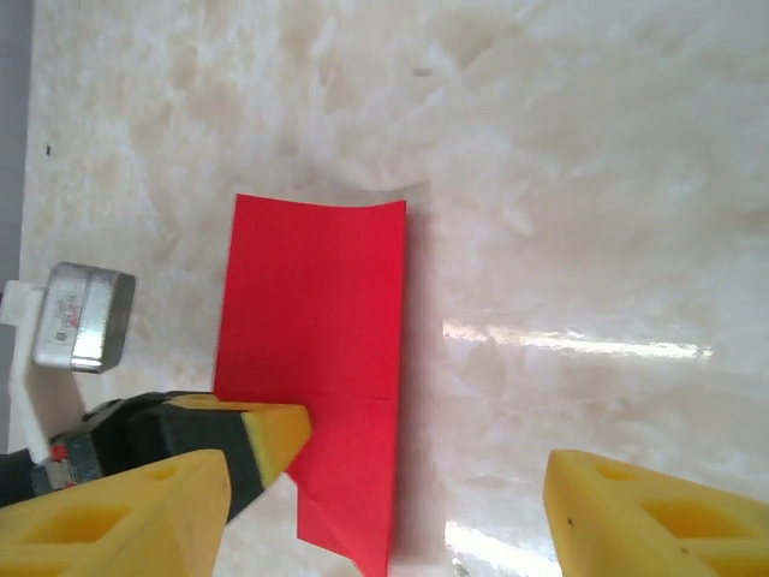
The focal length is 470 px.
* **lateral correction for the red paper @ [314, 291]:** Left.
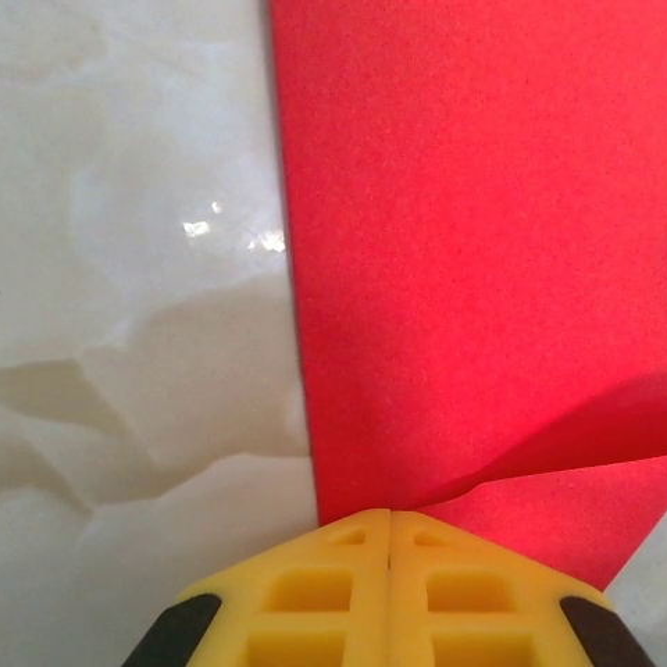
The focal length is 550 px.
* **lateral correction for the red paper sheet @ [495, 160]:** Right.
